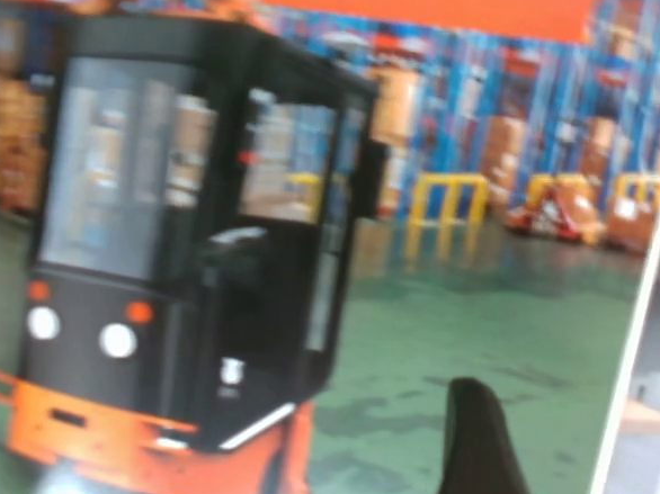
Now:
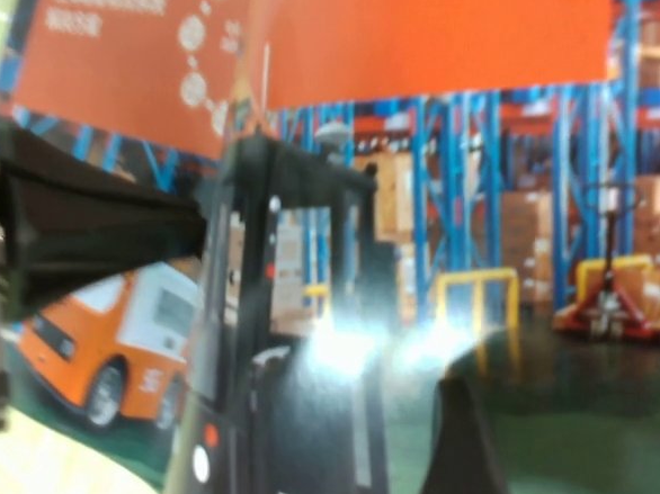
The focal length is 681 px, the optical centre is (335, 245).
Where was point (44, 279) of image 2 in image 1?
out of view
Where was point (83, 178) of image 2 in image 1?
out of view
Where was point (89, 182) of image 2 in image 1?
out of view
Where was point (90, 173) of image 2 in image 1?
out of view
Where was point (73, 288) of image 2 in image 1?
out of view
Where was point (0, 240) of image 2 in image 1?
out of view
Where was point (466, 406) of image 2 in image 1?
on the gripper
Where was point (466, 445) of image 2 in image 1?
on the gripper
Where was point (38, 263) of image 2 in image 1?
out of view
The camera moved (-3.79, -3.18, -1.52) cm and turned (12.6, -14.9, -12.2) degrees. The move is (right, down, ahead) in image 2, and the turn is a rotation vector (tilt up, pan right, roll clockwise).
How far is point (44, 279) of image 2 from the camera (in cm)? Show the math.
In image 1: out of view, so can't triangulate
Estimated depth: about 25.4 cm
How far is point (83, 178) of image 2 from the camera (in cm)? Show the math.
In image 1: out of view, so can't triangulate
Estimated depth: about 25.4 cm
